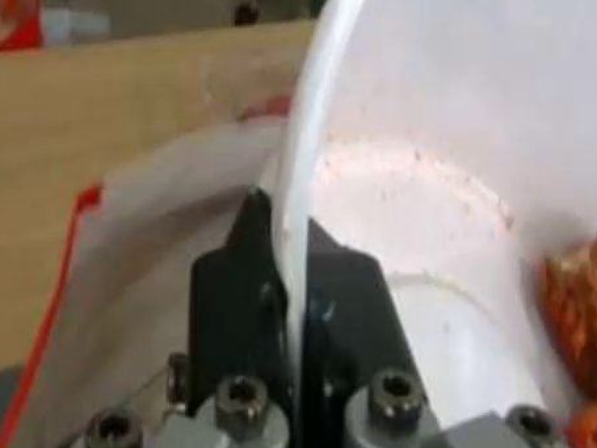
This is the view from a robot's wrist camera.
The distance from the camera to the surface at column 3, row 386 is 42.9 cm.
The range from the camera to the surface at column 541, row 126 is 23.8 cm.
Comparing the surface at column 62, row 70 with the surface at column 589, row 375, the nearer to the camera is the surface at column 589, row 375.
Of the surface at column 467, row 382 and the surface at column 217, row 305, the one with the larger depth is the surface at column 467, row 382.
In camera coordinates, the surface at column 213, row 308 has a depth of 11.5 cm.
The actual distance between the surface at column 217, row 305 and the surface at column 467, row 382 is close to 12.1 cm.
